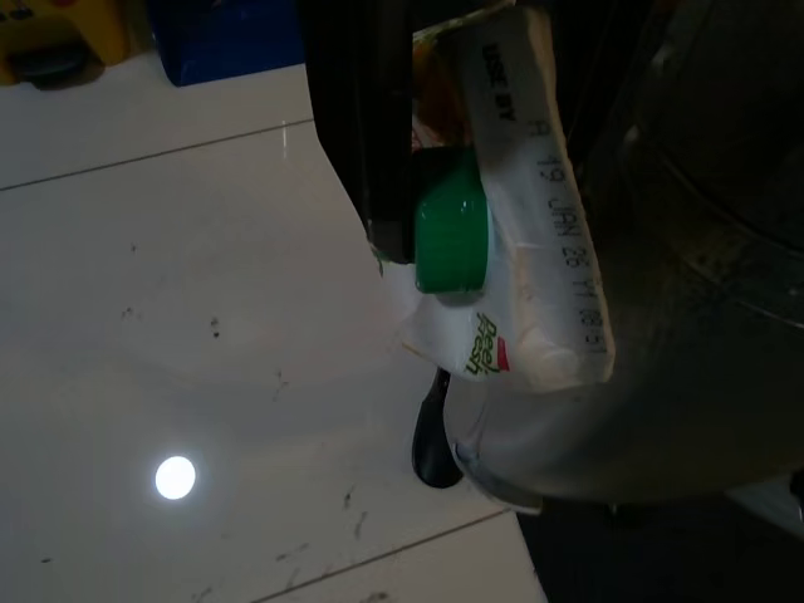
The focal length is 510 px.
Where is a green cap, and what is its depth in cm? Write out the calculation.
Position in the image: (450, 233)
Opposite edges: (452, 168), (452, 292)
Span in the image = 292 − 168 = 124 px
Physical span ≈ 2.1 cm
Depth = focal length × physical span ÷ span in the image = 510 × 2.1 ÷ 124 = 8.6 cm
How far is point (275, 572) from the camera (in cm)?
55.7
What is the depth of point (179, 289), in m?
0.613
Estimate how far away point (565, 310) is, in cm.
8.4
